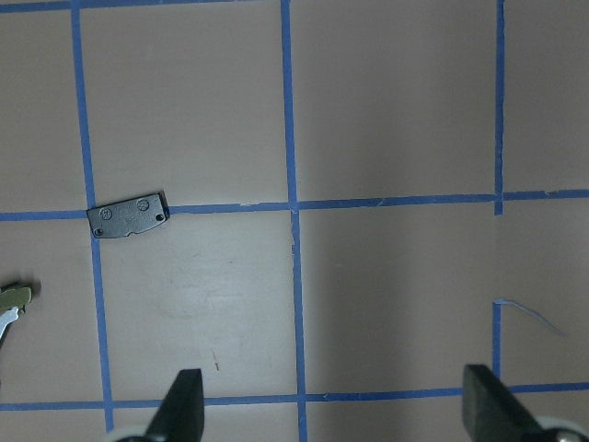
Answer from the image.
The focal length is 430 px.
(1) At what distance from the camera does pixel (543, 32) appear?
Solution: Roughly 48.7 cm.
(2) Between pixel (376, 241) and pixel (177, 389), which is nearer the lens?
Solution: It looks like pixel (177, 389) is nearer.
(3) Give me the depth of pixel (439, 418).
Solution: Its depth is about 53.5 cm.
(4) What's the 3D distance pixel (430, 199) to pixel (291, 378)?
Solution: 27.8 cm
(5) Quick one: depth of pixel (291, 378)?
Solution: That's 53.1 cm.
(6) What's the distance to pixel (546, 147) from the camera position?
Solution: About 50.1 cm from the camera.
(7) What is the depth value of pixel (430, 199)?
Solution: Maybe 50.8 cm.
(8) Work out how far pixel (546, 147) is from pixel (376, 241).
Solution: That's roughly 22.6 cm.
